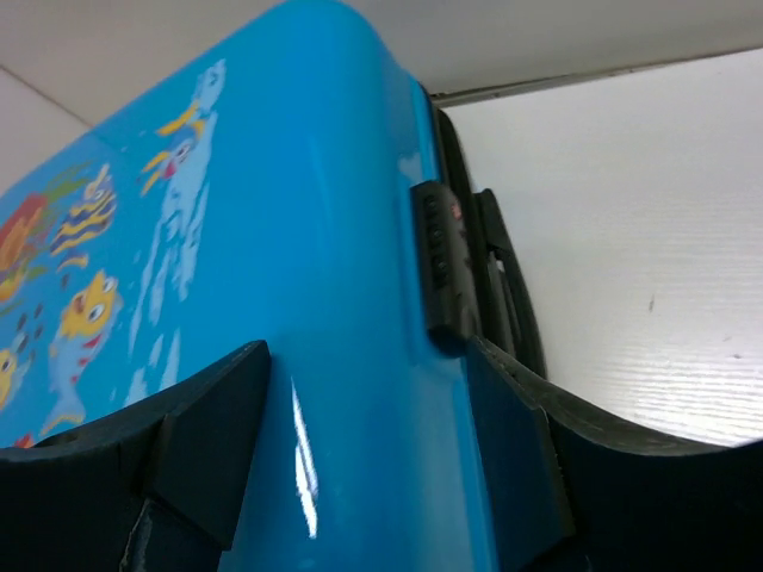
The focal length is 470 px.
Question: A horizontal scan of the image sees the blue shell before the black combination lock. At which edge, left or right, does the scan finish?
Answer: right

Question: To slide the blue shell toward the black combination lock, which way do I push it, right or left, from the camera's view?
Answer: right

